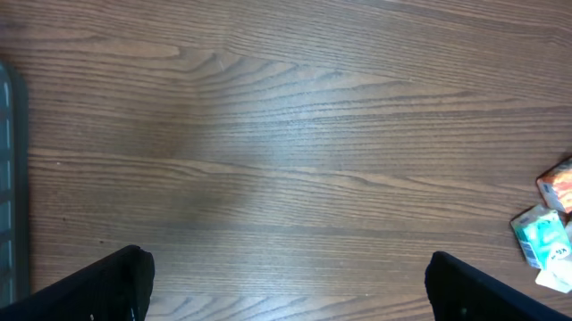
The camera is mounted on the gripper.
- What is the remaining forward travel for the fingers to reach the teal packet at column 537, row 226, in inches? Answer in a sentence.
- The fingertips would come level with the teal packet at column 537, row 226 after a forward move of 9.4in.
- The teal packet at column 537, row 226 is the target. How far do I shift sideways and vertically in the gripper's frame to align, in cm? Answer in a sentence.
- In gripper coordinates, pointing the fingers straight at the teal packet at column 537, row 226 calls for a shift of 33.7cm to the right and 17.6cm down.
